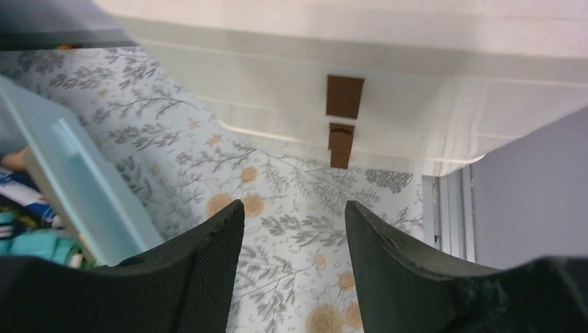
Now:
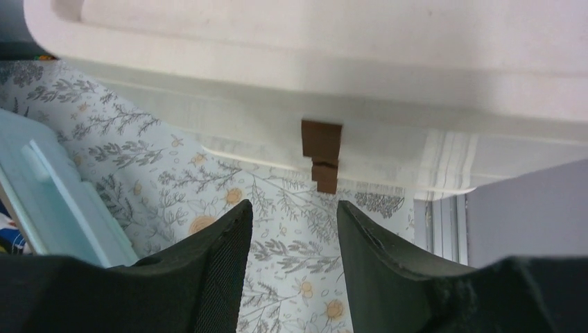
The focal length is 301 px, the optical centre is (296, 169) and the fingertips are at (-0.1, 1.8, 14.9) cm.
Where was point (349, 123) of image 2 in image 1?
[370, 77]
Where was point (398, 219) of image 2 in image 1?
[407, 194]
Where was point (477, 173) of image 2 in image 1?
[485, 134]
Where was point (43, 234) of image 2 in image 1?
[76, 204]
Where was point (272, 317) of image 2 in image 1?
[286, 288]
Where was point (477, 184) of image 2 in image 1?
[485, 151]
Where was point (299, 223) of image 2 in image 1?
[312, 199]
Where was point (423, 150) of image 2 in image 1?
[436, 108]
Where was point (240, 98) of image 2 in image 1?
[268, 52]
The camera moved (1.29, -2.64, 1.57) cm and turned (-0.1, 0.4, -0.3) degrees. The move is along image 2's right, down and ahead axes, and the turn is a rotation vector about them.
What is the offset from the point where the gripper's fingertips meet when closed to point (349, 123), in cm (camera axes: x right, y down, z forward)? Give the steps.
Match in image 1: (370, 77)
Lens distortion: small
With the camera's turn undone = (370, 77) rotated by (0.1, -0.4, 0.3) degrees = (368, 77)
Parallax in y = 77 − 123 = -46 px
Pixels from centre = 77 − 169 = -92 px
Depth = (focal length × move down − pixels from centre × move ahead) ÷ parallax = (301 × (-2.64) − (-92) × 1.57) ÷ (-46) = (-794.64 − (-144.44)) ÷ (-46) = -650.2 ÷ (-46) = 14.1 cm
Right of the camera = (x − centre x) × depth ÷ focal length = (349 − 296) × 14.1 ÷ 301 = 2.5 cm
Down from the camera = (y − centre y) × depth ÷ focal length = (123 − 169) × 14.1 ÷ 301 = -2.2 cm
Offset = (right, down, depth) − fingertips = (2.5, -2.2, 14.1) − (-0.1, 1.8, 14.9) = (2.6, -4.0, -0.8) cm
Would the fingertips close on that exact spot? no
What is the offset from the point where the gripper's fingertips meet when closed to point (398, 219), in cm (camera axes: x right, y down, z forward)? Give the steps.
Match in image 1: (407, 194)
Lens distortion: small
With the camera's turn undone = (407, 194) rotated by (0.1, -0.4, 0.3) degrees = (404, 194)
Parallax in y = 194 − 219 = -25 px
Pixels from centre = 194 − 169 = 25 px
Depth = (focal length × move down − pixels from centre × move ahead) ÷ parallax = (301 × (-2.64) − 25 × 1.57) ÷ (-25) = (-794.64 − 39.25) ÷ (-25) = -833.89 ÷ (-25) = 33.4 cm
Right of the camera = (x − centre x) × depth ÷ focal length = (398 − 296) × 33.4 ÷ 301 = 11.3 cm
Down from the camera = (y − centre y) × depth ÷ focal length = (219 − 169) × 33.4 ÷ 301 = 5.5 cm
Offset = (right, down, depth) − fingertips = (11.3, 5.5, 33.4) − (-0.1, 1.8, 14.9) = (11.4, 3.7, 18.5) cm
Would the fingertips close on that exact spot? no
